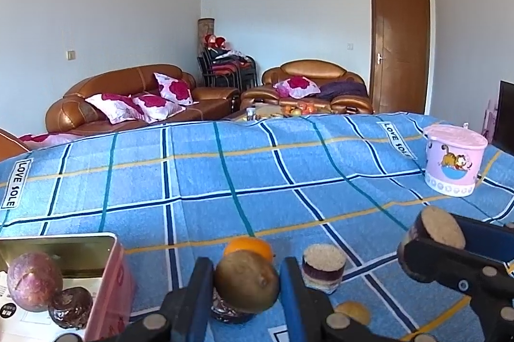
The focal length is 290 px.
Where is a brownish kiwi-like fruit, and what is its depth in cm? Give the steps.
Pixel: (247, 284)
Endpoints: (219, 262), (275, 301)
Apparent size = √((275 - 219)² + (301 - 262)²) = 68 px
Actual size ≈ 2.7 cm
Depth = focal length × actual size / apparent size = 290 × 2.7 / 68 = 11.5 cm
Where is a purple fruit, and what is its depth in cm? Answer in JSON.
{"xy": [34, 278], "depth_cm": 16.5}
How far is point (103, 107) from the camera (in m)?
2.048
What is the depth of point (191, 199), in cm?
33.2
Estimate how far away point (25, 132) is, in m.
1.860
